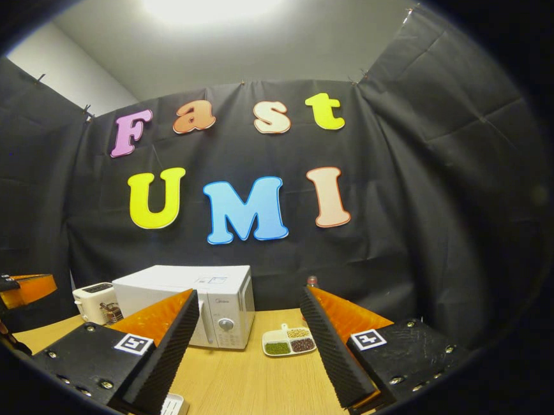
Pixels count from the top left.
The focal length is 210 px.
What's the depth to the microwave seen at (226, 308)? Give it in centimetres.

44.9 centimetres from the camera.

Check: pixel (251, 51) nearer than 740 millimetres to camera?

no

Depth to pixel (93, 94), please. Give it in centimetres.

Somewhere near 120.4 centimetres.

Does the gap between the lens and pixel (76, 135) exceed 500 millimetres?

yes

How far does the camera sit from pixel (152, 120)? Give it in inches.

About 35.2 inches from the camera.

